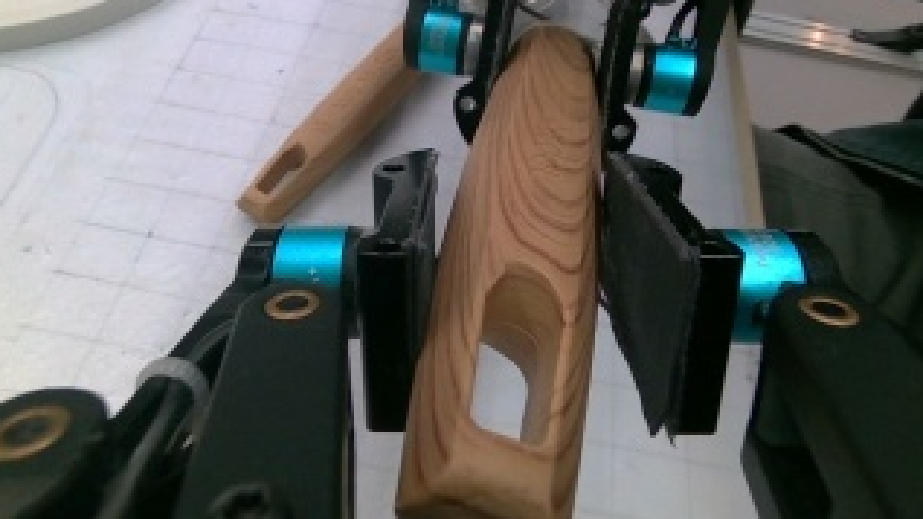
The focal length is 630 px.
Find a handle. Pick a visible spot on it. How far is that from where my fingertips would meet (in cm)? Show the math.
Where the fingertips would meet: pixel (516, 208), depth ≈ 11.2 cm
Handle: pixel (515, 271), depth ≈ 8.4 cm
Forward = object depth - fingertip depth = 8.4 - 11.2 = -2.8 cm
Right of the fingertips ≈ -0.3 cm
Down from the fingertips ≈ 0.7 cm
Distance = √(forward² + right² + down²) = √((-2.8)² + (-0.3)² + 0.7²) = 2.9 cm
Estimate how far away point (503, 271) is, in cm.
8.3
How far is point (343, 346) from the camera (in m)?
0.065
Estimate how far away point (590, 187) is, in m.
0.099
